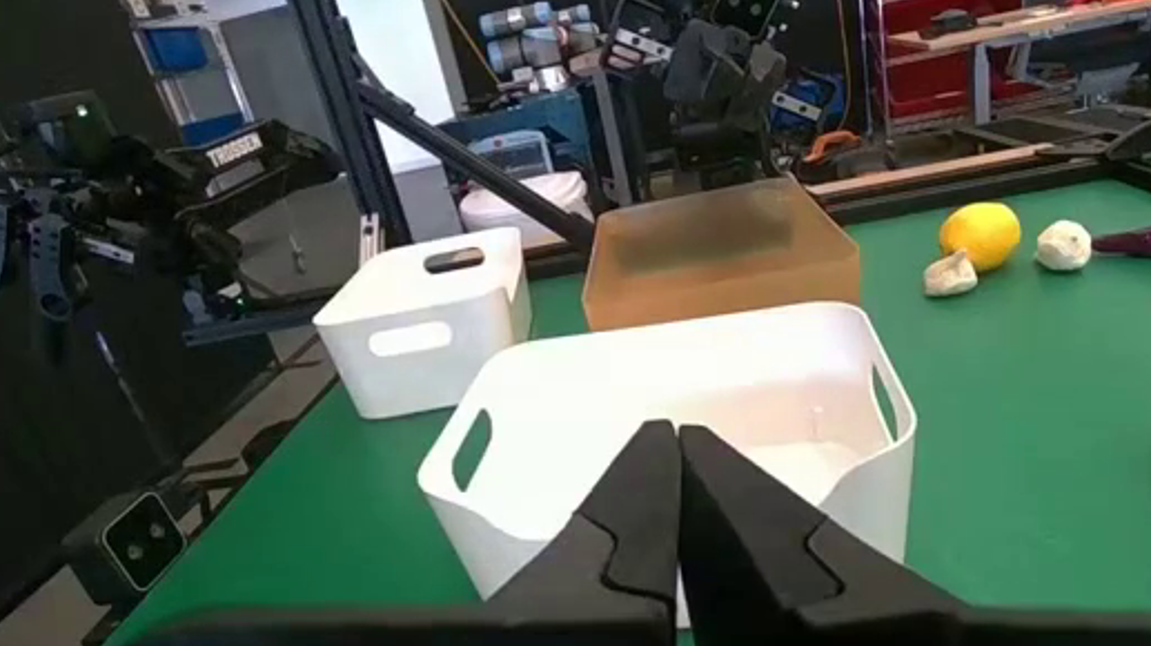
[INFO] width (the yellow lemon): 5.1 cm
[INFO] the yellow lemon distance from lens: 53.7 cm
